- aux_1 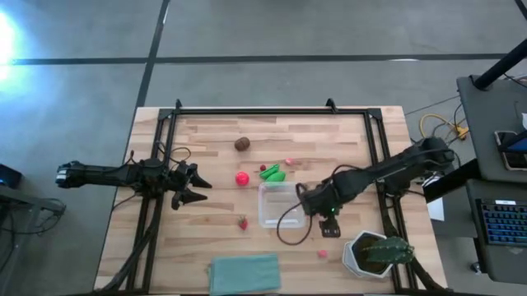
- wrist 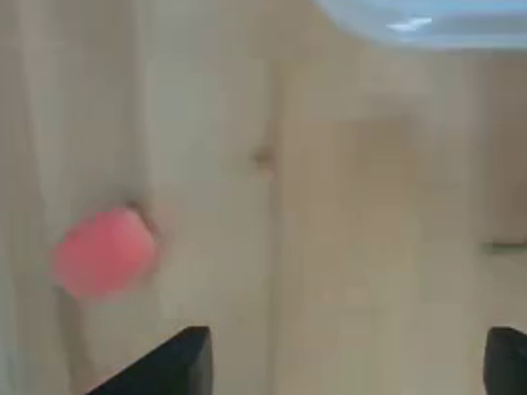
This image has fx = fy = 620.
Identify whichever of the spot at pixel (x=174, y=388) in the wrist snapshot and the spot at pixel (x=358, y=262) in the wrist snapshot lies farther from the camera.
The spot at pixel (x=358, y=262) in the wrist snapshot
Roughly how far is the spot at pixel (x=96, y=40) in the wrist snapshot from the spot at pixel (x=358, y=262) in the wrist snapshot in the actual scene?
11.5 cm
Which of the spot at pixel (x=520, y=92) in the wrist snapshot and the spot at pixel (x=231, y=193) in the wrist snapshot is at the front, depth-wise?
The spot at pixel (x=520, y=92) in the wrist snapshot
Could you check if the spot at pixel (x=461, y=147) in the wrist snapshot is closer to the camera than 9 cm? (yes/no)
No
